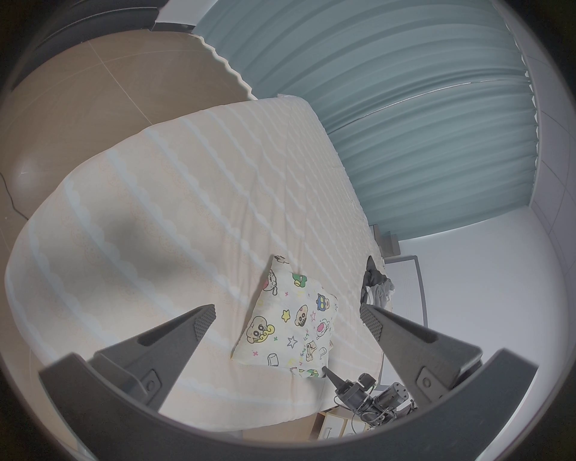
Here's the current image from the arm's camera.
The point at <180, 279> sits 18 centimeters from the camera.
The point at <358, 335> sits 65 centimeters from the camera.
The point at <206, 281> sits 20 centimeters from the camera.
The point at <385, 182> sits 137 centimeters from the camera.
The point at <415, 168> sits 115 centimeters from the camera.
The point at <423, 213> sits 146 centimeters from the camera.
